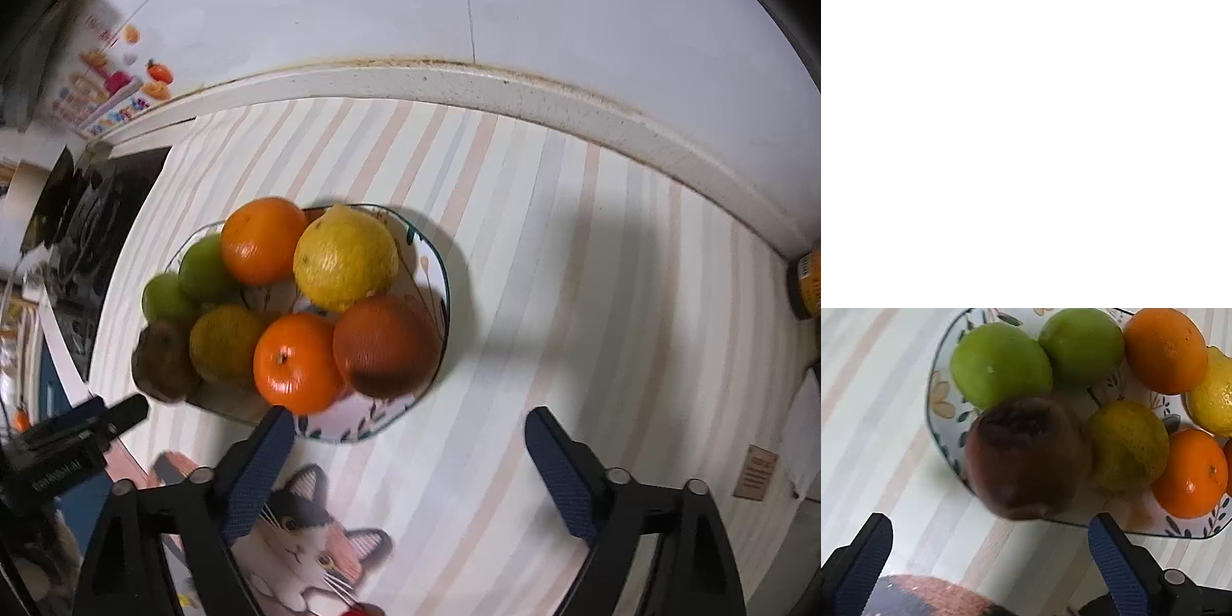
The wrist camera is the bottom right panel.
The breadth of the dark brown rotten fruit at pixel [1026, 458] is about 62 mm.
The photo places the yellow lemon at pixel [1224, 395] at a depth of 152 mm.
